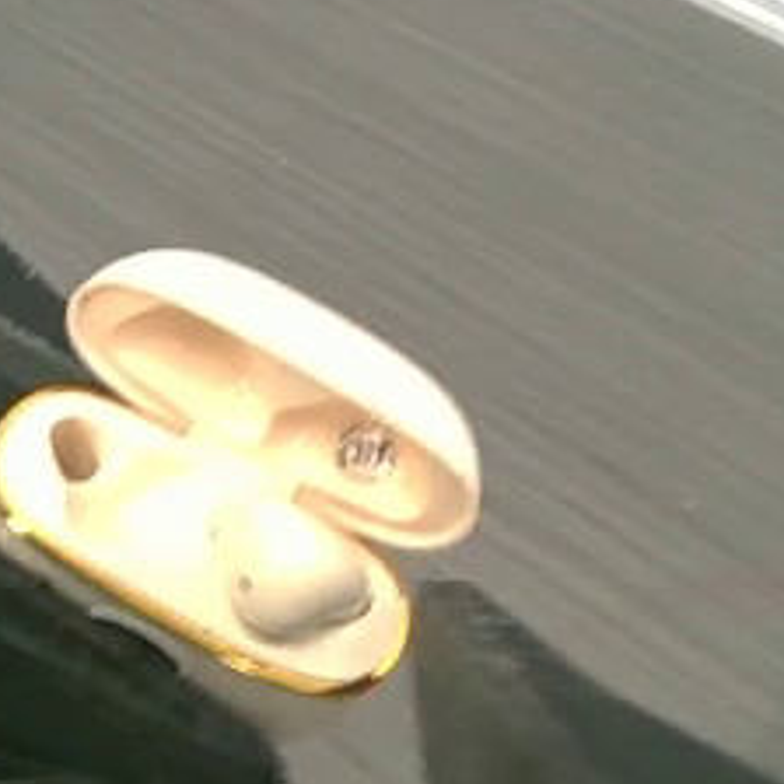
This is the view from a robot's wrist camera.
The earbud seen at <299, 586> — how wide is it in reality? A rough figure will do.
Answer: 16 millimeters
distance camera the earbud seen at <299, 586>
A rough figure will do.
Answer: 150 millimeters
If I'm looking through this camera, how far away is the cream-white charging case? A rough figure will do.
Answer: 158 millimeters
